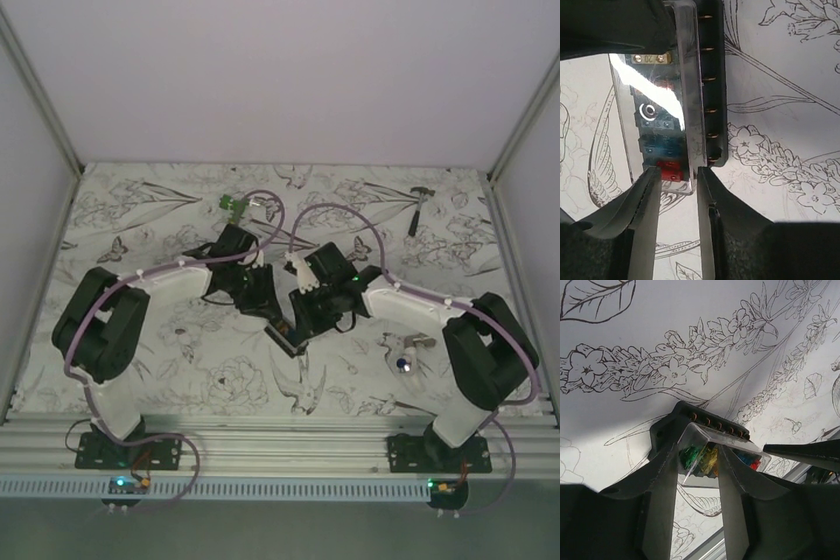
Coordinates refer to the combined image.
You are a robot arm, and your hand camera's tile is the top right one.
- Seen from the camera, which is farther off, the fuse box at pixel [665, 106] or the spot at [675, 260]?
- the spot at [675, 260]
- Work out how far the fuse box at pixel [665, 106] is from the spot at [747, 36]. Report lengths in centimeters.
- 5.7 cm
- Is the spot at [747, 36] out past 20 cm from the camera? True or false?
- false
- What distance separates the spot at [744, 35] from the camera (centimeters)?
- 15.1 cm
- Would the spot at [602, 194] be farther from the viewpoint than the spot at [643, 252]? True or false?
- true
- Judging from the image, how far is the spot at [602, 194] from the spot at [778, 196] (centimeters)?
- 13.9 cm
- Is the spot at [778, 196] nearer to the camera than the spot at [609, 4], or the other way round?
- the spot at [609, 4]
